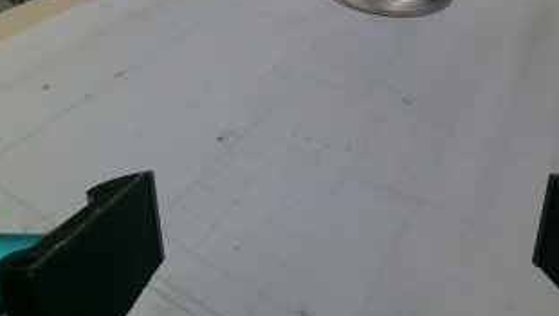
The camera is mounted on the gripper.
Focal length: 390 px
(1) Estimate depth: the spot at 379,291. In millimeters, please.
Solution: 196 millimeters from the camera.
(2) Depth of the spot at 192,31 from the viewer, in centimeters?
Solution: Maybe 37.6 centimeters.
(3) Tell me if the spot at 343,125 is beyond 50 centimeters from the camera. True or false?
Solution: False
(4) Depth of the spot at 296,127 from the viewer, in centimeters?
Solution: Maybe 28.4 centimeters.
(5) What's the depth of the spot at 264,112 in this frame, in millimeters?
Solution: Close to 294 millimeters.
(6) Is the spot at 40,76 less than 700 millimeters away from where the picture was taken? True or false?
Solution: True
